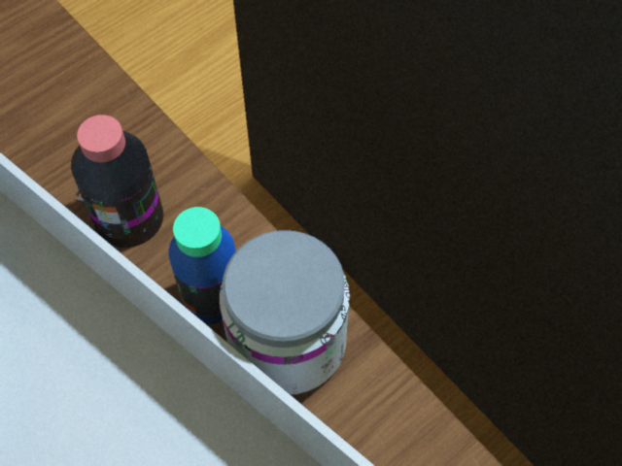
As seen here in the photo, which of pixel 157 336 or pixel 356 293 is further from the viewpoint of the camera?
pixel 356 293

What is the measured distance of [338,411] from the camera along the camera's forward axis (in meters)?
0.672

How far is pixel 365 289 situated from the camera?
1435mm

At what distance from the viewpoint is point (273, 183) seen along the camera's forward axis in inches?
58.33

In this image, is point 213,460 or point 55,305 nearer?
point 213,460

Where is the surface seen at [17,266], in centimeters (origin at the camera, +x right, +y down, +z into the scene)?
(-22.2, 2.5, 72.3)

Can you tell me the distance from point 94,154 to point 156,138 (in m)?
0.143

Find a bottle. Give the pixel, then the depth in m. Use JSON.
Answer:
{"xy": [117, 183], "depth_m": 0.661}

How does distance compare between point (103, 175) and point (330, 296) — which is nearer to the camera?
point (330, 296)

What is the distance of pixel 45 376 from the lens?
682mm

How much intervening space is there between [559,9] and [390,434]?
33.6 centimetres

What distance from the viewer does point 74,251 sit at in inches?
28.49

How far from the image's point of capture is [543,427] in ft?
3.971

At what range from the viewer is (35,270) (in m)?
0.722

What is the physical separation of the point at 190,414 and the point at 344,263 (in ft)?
2.586

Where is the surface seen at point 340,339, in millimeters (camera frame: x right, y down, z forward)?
(20, 71, 638)

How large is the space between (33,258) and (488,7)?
412 mm

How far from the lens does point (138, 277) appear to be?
63.9cm
